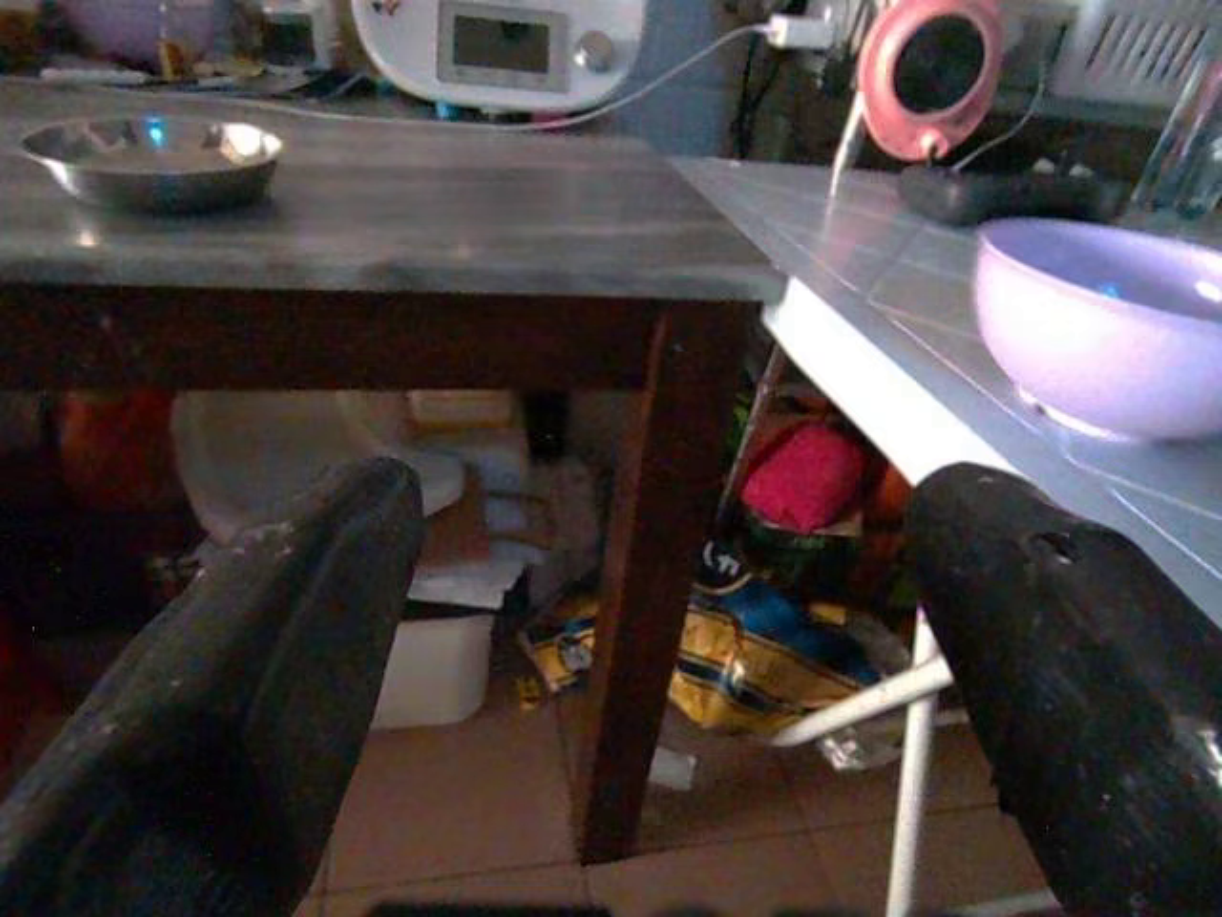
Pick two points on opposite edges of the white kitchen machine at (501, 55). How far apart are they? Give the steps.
Actual size ≈ 25.0 cm
Endpoints: (369, 55), (636, 55)
Apparent size = 636 - 369 = 267 px
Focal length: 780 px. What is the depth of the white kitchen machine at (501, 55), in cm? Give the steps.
Distance = focal length × actual size / apparent size = 780 × 25.0 / 267 = 73.0 cm
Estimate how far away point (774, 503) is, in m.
0.99
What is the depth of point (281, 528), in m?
0.07
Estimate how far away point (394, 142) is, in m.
0.64
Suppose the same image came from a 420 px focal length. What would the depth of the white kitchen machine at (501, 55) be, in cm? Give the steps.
Distance = focal length × actual size / apparent size = 420 × 25.0 / 267 = 39.3 cm
